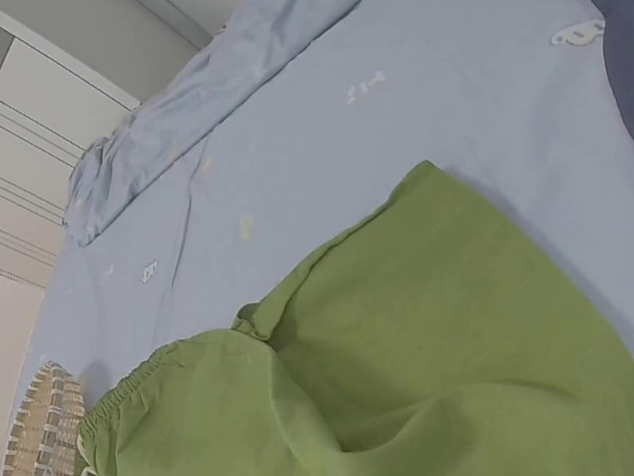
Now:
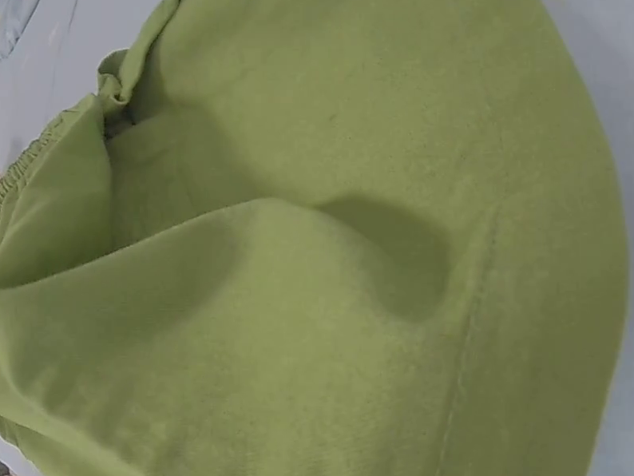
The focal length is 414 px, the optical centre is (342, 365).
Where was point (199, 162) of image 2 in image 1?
out of view
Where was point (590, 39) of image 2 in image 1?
out of view
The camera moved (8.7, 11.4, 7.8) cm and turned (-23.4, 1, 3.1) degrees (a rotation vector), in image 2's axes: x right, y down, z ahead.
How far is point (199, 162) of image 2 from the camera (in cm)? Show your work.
In image 1: out of view, so can't triangulate
Estimated depth: about 15.7 cm
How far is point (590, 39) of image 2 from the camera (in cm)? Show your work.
In image 1: out of view, so can't triangulate
Estimated depth: about 8.1 cm
